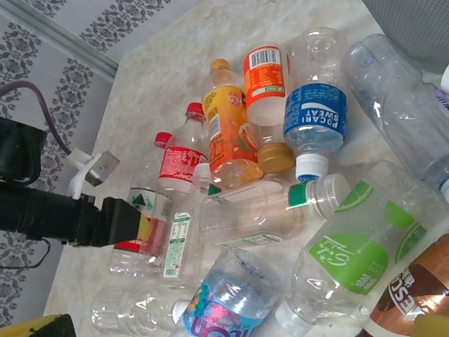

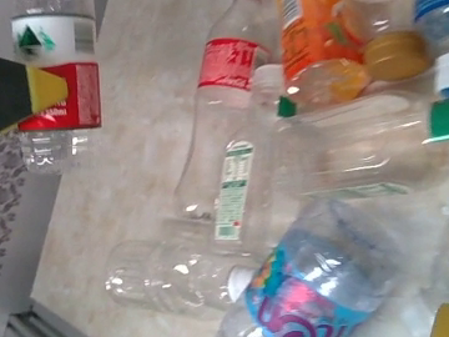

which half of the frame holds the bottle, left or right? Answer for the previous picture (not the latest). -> right
